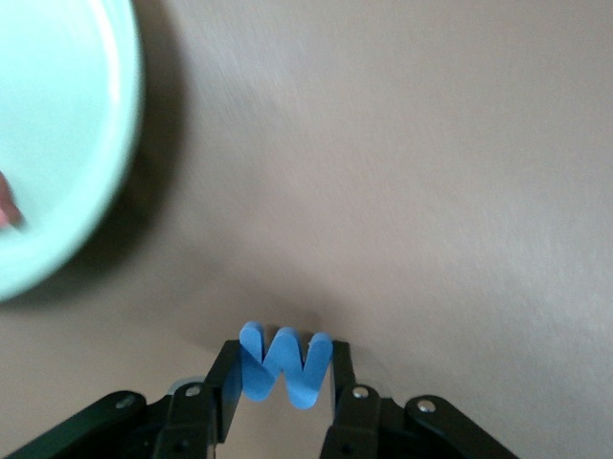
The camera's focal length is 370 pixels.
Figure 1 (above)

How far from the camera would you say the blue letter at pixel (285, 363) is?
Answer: approx. 6.0 inches
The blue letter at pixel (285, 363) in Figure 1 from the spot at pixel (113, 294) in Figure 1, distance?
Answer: approx. 3.7 inches
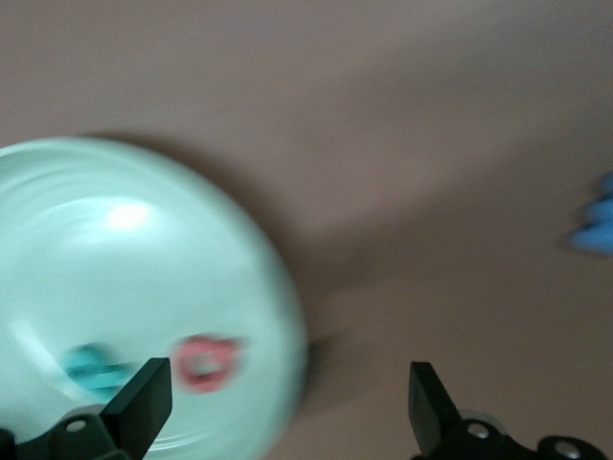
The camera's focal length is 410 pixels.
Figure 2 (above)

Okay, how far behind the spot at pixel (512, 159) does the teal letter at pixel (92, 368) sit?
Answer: approx. 1.3 inches
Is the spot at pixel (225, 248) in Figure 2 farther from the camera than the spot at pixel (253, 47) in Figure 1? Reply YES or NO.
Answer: YES
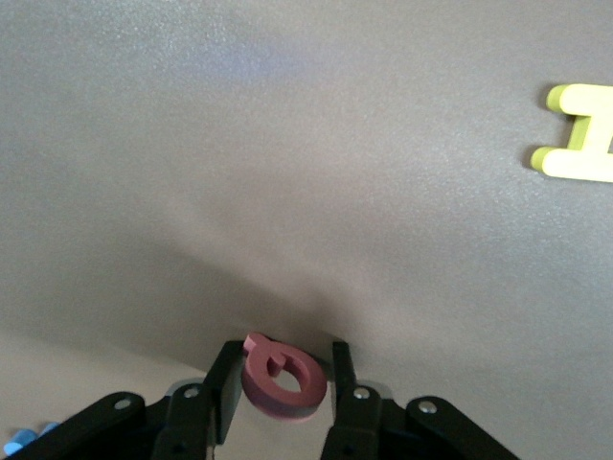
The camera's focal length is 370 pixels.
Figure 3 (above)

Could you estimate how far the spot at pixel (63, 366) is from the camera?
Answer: approx. 6.3 inches
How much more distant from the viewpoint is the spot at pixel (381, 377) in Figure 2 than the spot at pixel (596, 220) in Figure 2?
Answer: approx. 1.2 inches
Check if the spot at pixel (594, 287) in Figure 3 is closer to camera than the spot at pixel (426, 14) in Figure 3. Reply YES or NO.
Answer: NO
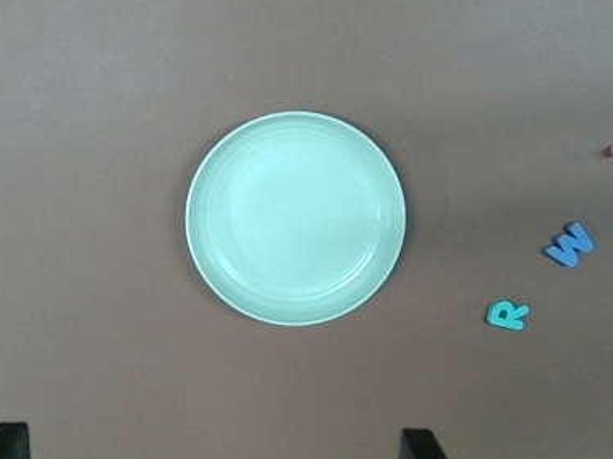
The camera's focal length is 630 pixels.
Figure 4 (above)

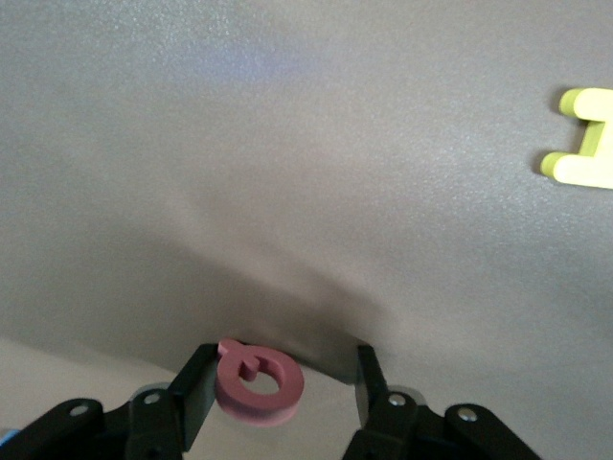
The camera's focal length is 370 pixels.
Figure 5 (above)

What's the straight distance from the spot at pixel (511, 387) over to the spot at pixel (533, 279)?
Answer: approx. 2.0 inches
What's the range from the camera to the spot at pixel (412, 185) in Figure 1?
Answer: approx. 6.4 inches
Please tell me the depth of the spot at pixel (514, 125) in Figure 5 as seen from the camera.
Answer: approx. 4.9 inches
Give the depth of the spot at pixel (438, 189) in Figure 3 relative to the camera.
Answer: approx. 5.3 inches
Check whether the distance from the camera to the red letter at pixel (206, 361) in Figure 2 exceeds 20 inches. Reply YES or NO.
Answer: NO
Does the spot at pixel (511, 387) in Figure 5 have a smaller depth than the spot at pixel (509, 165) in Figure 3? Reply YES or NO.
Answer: NO
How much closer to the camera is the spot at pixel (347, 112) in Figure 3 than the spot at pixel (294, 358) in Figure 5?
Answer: 1.0 inches
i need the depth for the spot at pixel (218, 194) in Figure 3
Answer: approx. 5.4 inches
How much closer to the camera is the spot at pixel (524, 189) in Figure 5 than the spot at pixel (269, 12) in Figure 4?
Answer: 16.5 inches
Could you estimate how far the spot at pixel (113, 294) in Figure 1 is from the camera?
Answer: approx. 7.1 inches
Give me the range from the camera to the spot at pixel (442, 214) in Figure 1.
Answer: approx. 6.4 inches
